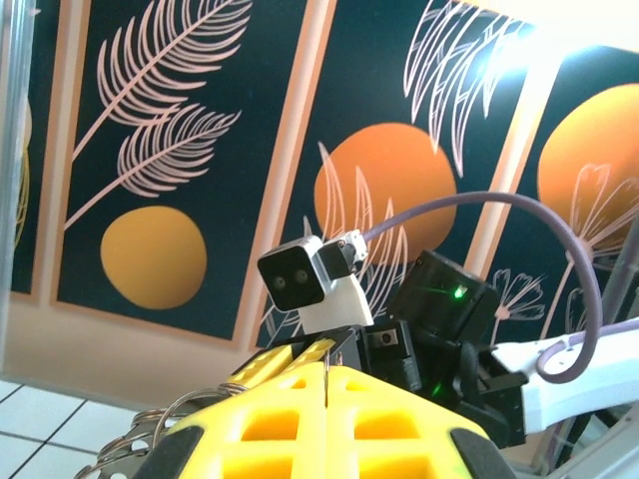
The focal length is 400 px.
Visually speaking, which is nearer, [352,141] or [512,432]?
[512,432]

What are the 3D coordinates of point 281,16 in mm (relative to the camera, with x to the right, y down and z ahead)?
(-54, -331, 576)

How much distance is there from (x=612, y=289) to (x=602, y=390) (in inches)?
17.15

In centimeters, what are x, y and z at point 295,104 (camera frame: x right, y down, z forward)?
(-3.4, -21.1, 60.4)

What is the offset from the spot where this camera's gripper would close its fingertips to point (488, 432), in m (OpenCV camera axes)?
(0.125, 0.107, 0.196)

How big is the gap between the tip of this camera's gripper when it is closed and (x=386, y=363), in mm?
152

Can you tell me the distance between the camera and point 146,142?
617mm

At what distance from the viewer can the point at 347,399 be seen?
7.4cm

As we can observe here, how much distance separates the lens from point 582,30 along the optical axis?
0.581 metres

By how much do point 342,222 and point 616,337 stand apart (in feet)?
1.301

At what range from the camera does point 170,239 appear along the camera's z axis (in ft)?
2.137

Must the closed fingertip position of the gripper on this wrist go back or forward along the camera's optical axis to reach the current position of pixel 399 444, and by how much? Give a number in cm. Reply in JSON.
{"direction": "back", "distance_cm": 3.3}

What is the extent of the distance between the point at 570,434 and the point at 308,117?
0.707 meters

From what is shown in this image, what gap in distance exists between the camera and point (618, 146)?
61.8cm

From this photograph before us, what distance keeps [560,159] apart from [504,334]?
0.307 m

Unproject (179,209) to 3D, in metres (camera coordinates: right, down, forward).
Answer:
(-0.225, -0.053, 0.641)

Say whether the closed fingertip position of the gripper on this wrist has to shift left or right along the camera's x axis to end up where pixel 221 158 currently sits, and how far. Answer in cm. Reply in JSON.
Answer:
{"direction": "left", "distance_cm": 15.3}

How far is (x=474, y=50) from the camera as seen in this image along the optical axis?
586 mm

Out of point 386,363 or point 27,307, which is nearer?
point 386,363

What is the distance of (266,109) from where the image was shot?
606mm

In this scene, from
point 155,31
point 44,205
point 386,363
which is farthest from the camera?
point 44,205

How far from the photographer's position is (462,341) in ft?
0.990

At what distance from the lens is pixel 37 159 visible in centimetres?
62.2

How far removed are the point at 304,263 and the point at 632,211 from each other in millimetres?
657

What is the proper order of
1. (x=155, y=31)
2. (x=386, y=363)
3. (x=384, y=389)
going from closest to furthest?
(x=384, y=389)
(x=386, y=363)
(x=155, y=31)

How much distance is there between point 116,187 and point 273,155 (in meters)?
0.259

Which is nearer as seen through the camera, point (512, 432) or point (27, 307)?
point (512, 432)
